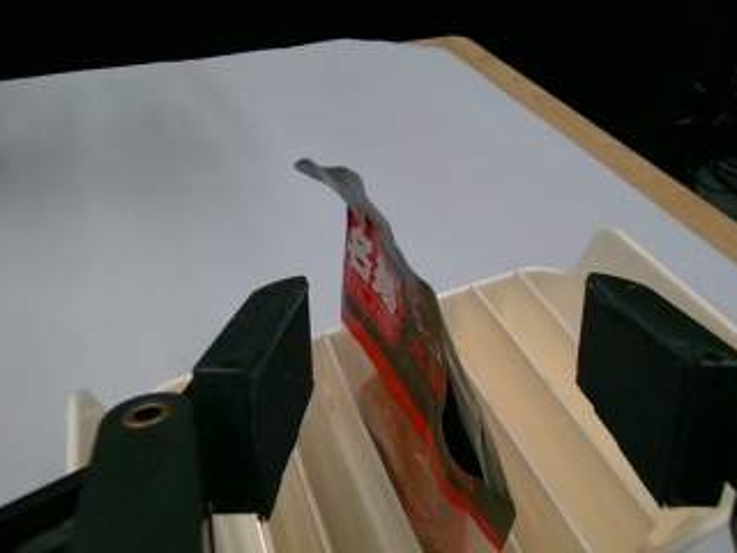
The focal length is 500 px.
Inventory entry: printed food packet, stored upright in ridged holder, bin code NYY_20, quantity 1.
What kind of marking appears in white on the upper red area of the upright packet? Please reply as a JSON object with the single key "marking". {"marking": "printed characters"}
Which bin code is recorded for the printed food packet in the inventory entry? The recorded bin code is NYY_20.
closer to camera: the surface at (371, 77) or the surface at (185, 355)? surface at (185, 355)
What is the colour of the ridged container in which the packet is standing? Cream or off-white
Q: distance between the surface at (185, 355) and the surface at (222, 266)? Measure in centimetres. 7.3
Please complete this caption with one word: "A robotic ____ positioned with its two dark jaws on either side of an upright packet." Gripper
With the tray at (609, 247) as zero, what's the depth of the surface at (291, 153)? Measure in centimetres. 20.9
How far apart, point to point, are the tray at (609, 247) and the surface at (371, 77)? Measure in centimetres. 39.4
